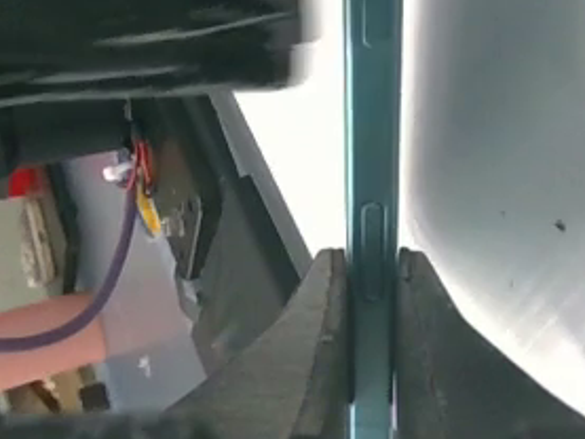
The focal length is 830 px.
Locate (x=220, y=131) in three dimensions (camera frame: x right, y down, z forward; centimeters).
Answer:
(-2.9, -3.6, 34.1)

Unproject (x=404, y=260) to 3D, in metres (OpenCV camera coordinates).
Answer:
(0.019, 0.007, 0.137)

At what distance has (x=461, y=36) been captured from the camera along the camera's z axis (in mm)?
169

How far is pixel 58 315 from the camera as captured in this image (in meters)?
0.722

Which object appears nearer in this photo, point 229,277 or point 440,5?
point 440,5

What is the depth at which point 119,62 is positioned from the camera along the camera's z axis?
9.1 cm

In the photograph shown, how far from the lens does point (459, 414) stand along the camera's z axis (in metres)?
0.077

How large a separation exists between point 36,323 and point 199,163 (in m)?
0.418

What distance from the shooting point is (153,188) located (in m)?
0.413

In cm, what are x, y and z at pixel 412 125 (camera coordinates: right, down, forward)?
(2.9, -2.3, 19.6)

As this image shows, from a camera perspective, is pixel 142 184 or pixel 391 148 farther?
pixel 142 184

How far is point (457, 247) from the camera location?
0.190 meters

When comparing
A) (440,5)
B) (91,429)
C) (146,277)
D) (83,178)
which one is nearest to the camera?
(91,429)

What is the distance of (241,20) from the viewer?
0.091 meters

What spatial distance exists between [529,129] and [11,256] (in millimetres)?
2811

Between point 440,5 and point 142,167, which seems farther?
point 142,167

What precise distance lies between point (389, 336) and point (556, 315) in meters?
0.050

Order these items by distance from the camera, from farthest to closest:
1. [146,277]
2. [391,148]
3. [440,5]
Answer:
[146,277] > [440,5] > [391,148]

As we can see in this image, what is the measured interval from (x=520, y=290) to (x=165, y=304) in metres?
0.334

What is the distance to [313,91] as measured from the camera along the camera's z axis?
0.799 ft

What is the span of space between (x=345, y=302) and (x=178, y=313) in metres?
0.347

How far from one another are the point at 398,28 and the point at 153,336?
45.9cm

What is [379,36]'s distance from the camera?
10.4cm
